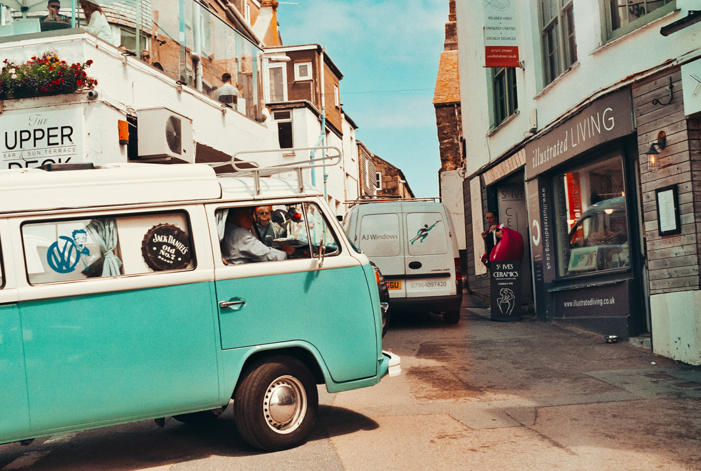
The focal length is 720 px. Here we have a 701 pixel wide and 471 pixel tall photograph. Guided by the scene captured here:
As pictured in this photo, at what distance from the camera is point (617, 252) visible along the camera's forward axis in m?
10.8

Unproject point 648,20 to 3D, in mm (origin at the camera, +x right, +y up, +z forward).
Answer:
(3918, 2833, 9430)

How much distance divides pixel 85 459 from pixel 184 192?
225 centimetres

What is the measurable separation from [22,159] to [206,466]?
7.64 meters

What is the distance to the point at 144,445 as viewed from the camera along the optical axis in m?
6.03

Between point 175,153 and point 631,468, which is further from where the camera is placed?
point 175,153

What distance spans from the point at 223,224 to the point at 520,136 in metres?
10.3

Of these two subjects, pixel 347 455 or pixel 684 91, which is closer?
pixel 347 455

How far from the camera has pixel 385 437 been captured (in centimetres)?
577

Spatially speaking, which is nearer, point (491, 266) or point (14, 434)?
point (14, 434)

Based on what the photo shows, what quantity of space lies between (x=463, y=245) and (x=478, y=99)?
6609mm

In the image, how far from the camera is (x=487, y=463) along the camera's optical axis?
16.1 ft

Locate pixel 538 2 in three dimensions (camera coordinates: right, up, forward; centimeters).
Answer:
(355, 439, 1351)

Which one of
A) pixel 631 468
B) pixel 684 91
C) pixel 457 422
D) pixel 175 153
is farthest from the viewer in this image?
pixel 175 153

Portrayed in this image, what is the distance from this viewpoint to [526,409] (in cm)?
655

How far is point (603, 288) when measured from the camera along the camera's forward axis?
35.8 feet

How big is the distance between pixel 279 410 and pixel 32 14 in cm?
894

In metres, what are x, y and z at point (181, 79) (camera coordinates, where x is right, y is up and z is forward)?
(-3.33, 3.07, 14.15)

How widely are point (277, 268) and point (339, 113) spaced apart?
36552 millimetres

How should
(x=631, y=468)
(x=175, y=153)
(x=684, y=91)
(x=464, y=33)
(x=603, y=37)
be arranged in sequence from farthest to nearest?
1. (x=464, y=33)
2. (x=175, y=153)
3. (x=603, y=37)
4. (x=684, y=91)
5. (x=631, y=468)

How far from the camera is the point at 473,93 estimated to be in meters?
18.4

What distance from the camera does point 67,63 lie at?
11.1 meters

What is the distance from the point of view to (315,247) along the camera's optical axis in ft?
19.0
